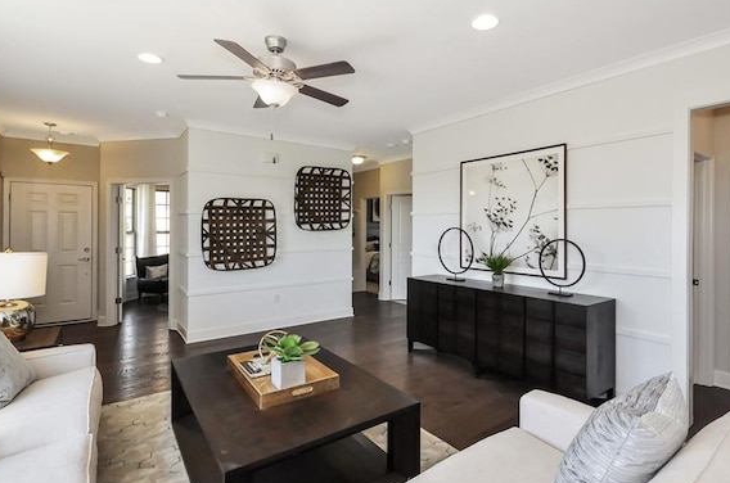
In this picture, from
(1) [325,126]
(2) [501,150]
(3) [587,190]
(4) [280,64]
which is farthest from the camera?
(1) [325,126]

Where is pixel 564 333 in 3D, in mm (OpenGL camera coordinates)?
(1519, -697, -2987)

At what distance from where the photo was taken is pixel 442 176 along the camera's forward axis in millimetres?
4611

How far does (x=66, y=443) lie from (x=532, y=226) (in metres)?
3.56

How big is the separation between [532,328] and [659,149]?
162 centimetres

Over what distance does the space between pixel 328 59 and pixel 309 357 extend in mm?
2132

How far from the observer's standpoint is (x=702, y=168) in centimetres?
338

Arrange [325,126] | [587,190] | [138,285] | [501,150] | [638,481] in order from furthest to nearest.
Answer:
[138,285] > [325,126] > [501,150] > [587,190] > [638,481]

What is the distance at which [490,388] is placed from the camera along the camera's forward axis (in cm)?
342

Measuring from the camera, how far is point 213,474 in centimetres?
214

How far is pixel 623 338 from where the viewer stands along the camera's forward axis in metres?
3.06

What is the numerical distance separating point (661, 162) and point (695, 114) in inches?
30.1

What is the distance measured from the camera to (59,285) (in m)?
5.69

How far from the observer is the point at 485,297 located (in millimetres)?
3612

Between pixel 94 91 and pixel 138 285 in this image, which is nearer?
pixel 94 91

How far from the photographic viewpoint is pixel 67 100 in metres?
4.03

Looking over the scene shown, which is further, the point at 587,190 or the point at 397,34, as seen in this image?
the point at 587,190

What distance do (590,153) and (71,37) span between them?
392 centimetres

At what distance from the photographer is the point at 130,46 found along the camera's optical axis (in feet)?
9.24

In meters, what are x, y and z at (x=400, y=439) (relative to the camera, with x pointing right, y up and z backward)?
(0.18, -1.02, -2.05)

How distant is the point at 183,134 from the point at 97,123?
969 mm

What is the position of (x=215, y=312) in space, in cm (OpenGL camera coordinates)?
(-185, -88, -499)
